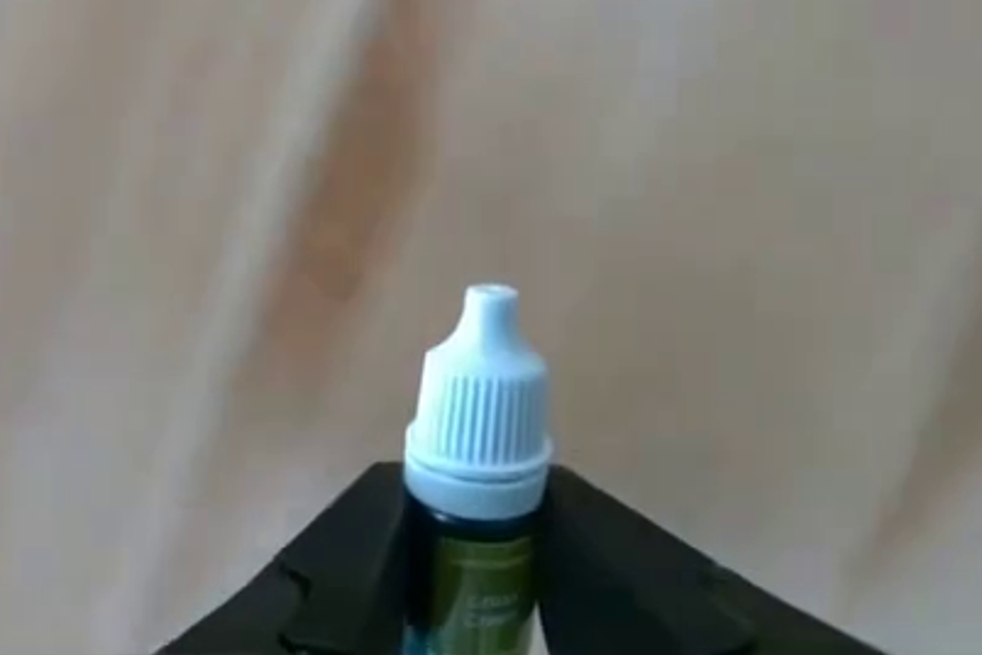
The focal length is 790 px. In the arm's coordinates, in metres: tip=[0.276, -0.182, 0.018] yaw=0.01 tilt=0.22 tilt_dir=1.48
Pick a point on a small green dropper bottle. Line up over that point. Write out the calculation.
Small green dropper bottle: at (475, 587)
Spot straight below the gripper: (481, 507)
Gap right in the picture ≈ -0.002 m
Gap up in the picture ≈ -0.005 m
Picture right, in the arm's axes = (cos(yaw), sin(yaw)) = (cos(0.01), sin(0.01)) = (1.000, 0.010)
Picture up, in the arm's axes = (-sin(yaw), cos(yaw)) = (-0.010, 1.000)
Move = gap right · picture right + gap up · picture up = -0.002 · (1.000, 0.010) + (-0.005) · (-0.010, 1.000) = (-0.002, -0.005) m
Target = tip + move = (0.276, -0.182) + (-0.002, -0.005) = (0.274, -0.187) m
Length of the move = √((-0.002)² + (-0.005)²) = 0.005 m
Lined up before the move (within 0.02 m)? 0.005 < 0.02, so yes
